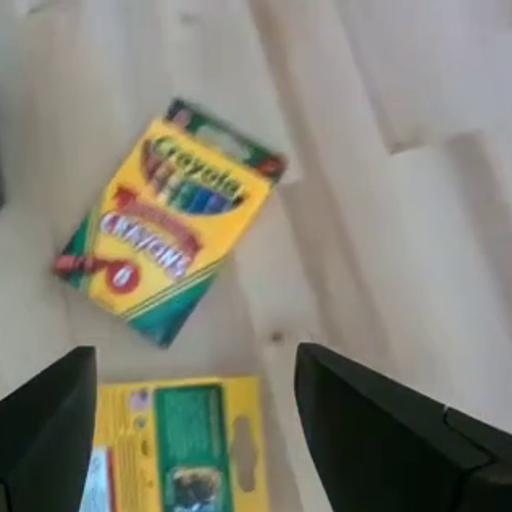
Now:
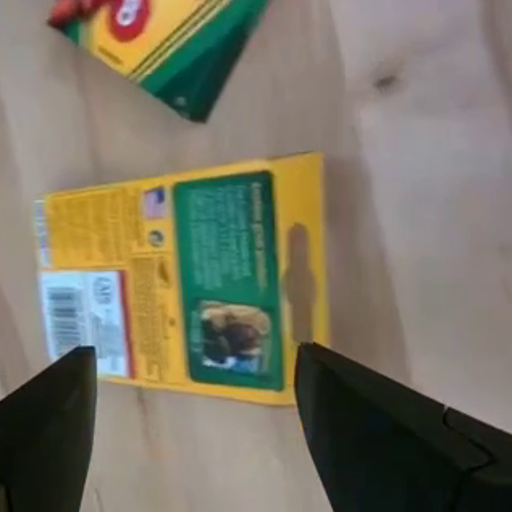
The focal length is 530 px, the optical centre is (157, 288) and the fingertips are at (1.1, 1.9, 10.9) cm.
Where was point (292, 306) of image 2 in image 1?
[238, 467]
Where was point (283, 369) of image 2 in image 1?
[233, 508]
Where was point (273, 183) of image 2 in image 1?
[223, 391]
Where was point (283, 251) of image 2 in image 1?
[231, 432]
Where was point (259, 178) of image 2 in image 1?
[214, 387]
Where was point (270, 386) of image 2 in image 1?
out of view
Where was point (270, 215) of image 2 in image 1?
[220, 410]
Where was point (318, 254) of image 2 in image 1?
[258, 434]
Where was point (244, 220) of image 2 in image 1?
[204, 413]
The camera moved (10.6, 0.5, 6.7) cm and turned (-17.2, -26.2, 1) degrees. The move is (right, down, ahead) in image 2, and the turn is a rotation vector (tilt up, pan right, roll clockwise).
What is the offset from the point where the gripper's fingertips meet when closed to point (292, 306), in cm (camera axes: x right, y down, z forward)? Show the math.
Match in image 1: (238, 467)
Lens distortion: small
With the camera's turn undone = (238, 467) rotated by (17.2, 26.2, -1) degrees = (516, 313)
Shift in x = 516 − 292 = 224 px
Pixels from centre = 516 − 157 = 359 px
Depth = (focal length × move right − pixels from centre × move ahead) / shift = (530 × 10.6 − 359 × 6.7) / 224 = (5618 − 2405.3) / 224 = 3212.7 / 224 = 14.3 cm
Right of the camera = (x − centre x) × depth / focal length = (292 − 157) × 14.3 / 530 = 3.6 cm
Down from the camera = (y − centre y) × depth / focal length = (306 − 288) × 14.3 / 530 = 0.5 cm
Offset = (right, down, depth) − fingertips = (3.6, 0.5, 14.3) − (1.1, 1.9, 10.9) = (2.5, -1.4, 3.4) cm
Between the fingers? no
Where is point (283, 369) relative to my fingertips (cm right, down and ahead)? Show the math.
Match in image 1: (233, 508)
Lens distortion: small
With the camera's turn undone = (233, 508) rotated by (17.2, 26.2, -1) degrees = (505, 355)
Shift in x = 505 − 283 = 222 px
Pixels from centre = 505 − 157 = 348 px
Depth = (focal length × move right − pixels from centre × move ahead) / shift = (530 × 10.6 − 348 × 6.7) / 222 = (5618 − 2331.6) / 222 = 3286.4 / 222 = 14.8 cm
Right of the camera = (x − centre x) × depth / focal length = (283 − 157) × 14.8 / 530 = 3.5 cm
Down from the camera = (y − centre y) × depth / focal length = (369 − 288) × 14.8 / 530 = 2.3 cm
Offset = (right, down, depth) − fingertips = (3.5, 2.3, 14.8) − (1.1, 1.9, 10.9) = (2.4, 0.4, 3.9) cm
Between the fingers? no
